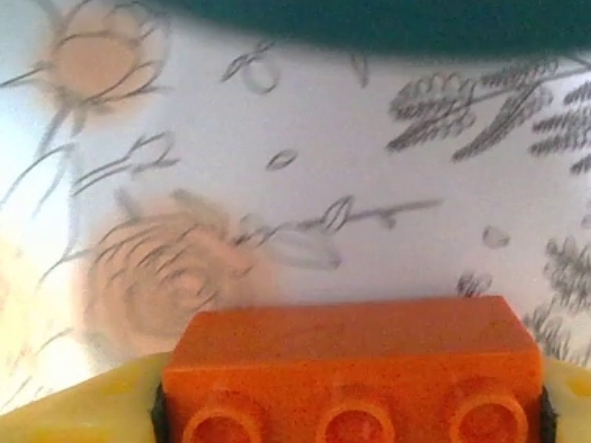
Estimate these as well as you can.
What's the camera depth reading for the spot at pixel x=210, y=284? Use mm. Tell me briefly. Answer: 101 millimetres, roughly.
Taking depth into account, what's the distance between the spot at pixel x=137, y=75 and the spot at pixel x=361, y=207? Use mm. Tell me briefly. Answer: About 40 millimetres apart.
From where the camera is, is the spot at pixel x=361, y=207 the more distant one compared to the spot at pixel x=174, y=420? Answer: Yes
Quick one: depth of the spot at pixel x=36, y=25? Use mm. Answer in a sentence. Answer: It's about 94 millimetres away.
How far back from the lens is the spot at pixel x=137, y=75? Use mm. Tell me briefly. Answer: 94 millimetres from the camera.
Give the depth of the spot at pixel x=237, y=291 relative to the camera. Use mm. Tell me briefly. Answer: Close to 101 millimetres.
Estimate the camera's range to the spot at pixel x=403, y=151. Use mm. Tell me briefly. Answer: 94 millimetres.
